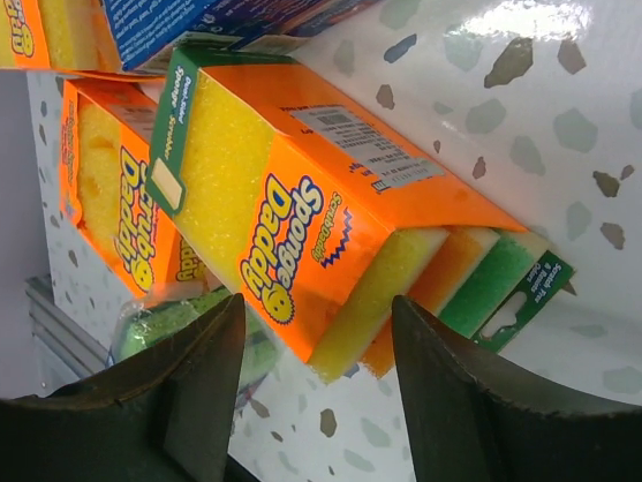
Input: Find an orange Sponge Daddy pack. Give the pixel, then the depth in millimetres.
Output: 324,188, 142 millimeters
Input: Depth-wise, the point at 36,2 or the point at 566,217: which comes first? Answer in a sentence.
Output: The point at 566,217 is nearer.
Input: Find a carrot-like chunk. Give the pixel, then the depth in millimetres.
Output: I can't see the carrot-like chunk here.
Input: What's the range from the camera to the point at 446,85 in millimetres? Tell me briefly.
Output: Maybe 180 millimeters.
